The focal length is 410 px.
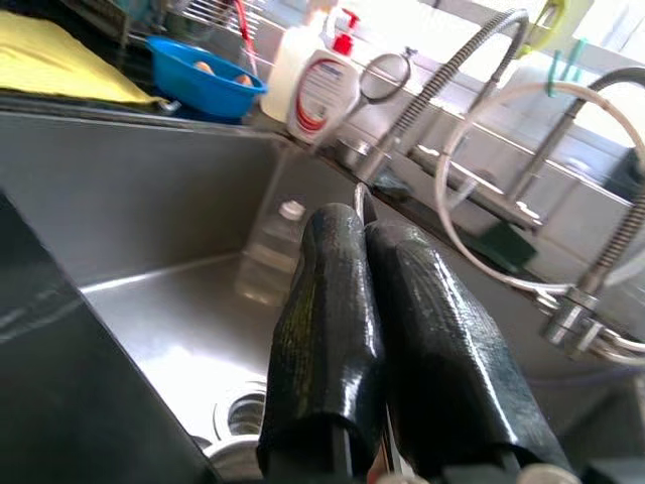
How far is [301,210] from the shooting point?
0.58 m

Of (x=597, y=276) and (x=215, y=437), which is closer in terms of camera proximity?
(x=597, y=276)

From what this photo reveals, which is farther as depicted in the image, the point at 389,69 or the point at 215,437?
the point at 389,69

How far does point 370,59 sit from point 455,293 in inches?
24.19

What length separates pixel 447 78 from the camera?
37.2 centimetres

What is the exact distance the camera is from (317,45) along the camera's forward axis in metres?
0.62

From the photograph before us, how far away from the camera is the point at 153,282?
57.0cm

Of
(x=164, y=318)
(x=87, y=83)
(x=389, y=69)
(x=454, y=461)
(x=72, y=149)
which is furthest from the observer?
(x=389, y=69)

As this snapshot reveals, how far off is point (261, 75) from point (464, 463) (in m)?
0.72

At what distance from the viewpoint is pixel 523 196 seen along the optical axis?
0.48 meters

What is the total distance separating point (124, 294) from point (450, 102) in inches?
21.49

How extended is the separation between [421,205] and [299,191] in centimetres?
19.5

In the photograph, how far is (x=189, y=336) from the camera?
525 mm

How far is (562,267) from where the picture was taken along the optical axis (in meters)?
0.51

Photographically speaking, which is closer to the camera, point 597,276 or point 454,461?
point 454,461

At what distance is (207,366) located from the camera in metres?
0.50

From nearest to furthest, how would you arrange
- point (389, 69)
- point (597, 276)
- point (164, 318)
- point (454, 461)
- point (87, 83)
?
point (454, 461) < point (597, 276) < point (87, 83) < point (164, 318) < point (389, 69)

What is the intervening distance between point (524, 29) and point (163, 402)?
1.643ft

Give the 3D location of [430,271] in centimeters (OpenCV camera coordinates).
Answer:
(1.8, 0.6, 6.5)

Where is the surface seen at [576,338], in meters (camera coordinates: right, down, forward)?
(0.217, 0.087, 0.342)

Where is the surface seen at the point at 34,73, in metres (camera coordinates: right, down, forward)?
(-0.292, -0.165, 0.412)

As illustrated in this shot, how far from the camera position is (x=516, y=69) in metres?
0.49

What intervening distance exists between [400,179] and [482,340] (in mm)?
548
